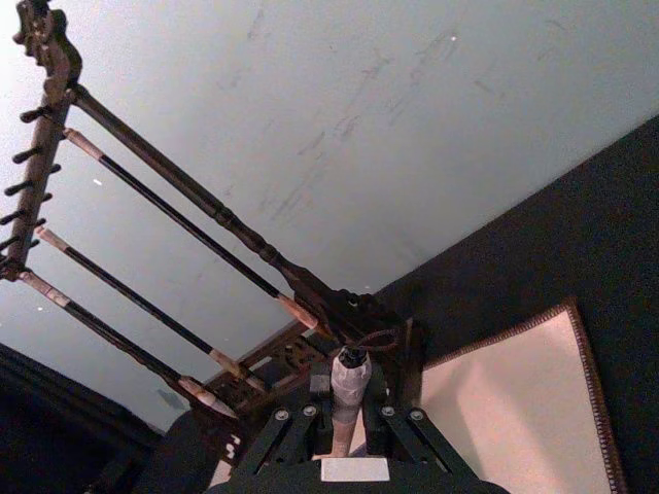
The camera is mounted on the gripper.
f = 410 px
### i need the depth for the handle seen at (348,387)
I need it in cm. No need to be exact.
14 centimeters

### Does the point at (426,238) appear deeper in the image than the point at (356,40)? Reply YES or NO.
YES

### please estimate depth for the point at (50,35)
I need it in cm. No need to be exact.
23 centimeters

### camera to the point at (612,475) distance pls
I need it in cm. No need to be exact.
18 centimeters

